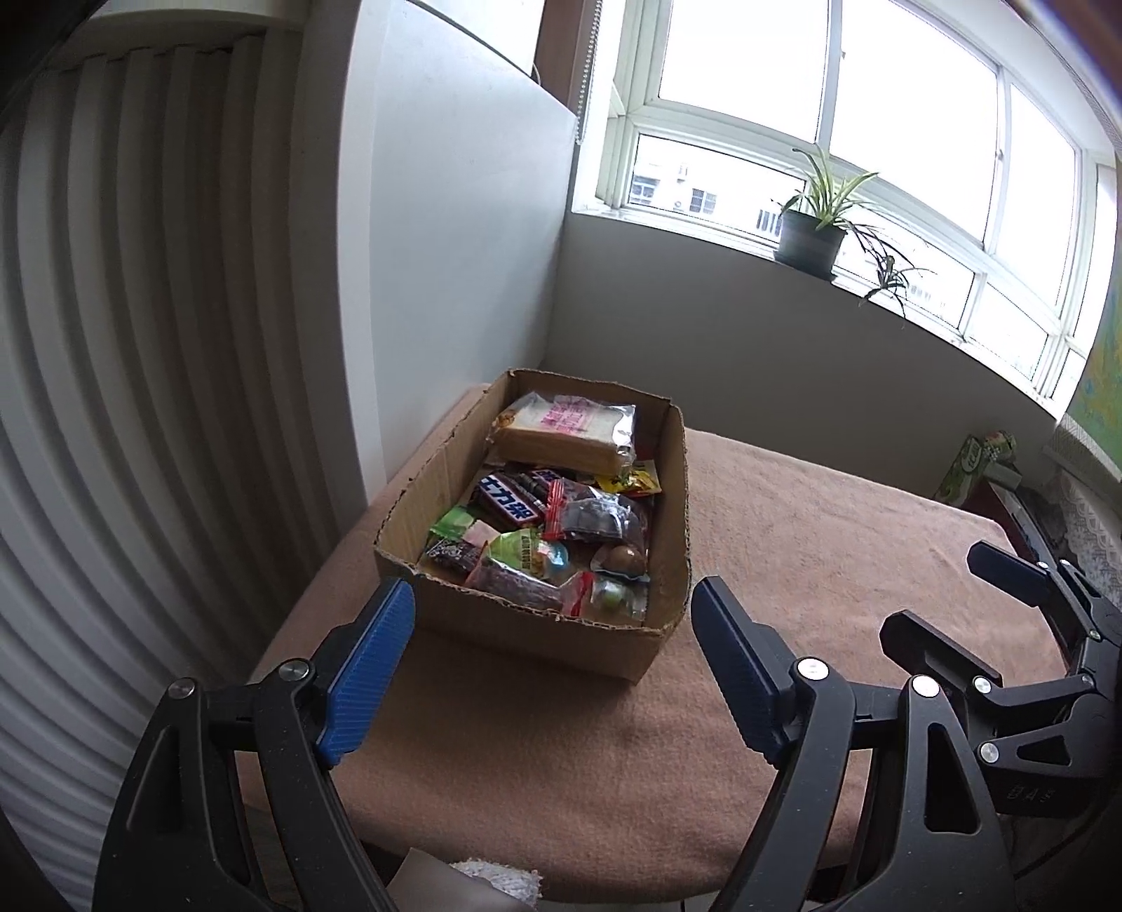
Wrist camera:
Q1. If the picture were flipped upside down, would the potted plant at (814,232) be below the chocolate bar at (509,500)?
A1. yes

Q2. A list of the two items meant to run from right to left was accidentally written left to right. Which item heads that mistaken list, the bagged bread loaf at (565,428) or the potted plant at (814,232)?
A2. the bagged bread loaf

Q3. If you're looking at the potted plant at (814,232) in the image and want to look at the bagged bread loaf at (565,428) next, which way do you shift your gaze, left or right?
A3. left

